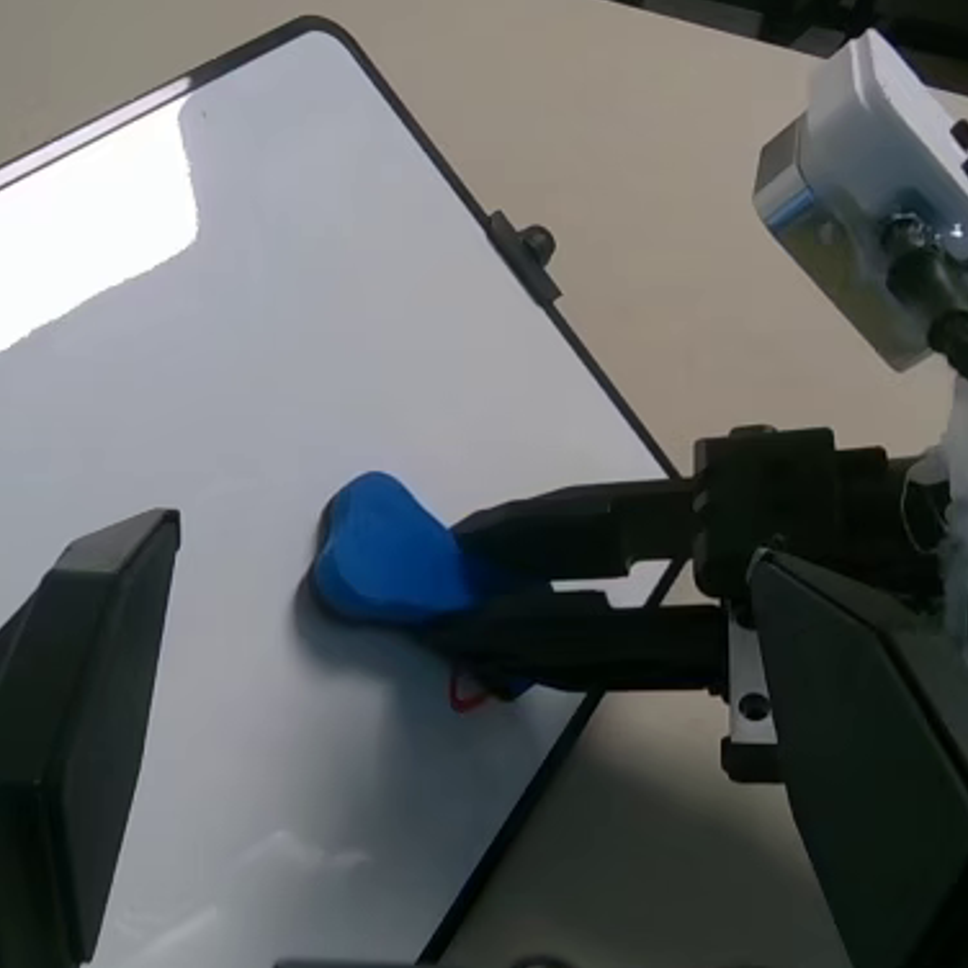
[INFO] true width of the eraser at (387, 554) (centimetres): 4.4
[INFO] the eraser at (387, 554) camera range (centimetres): 28.5
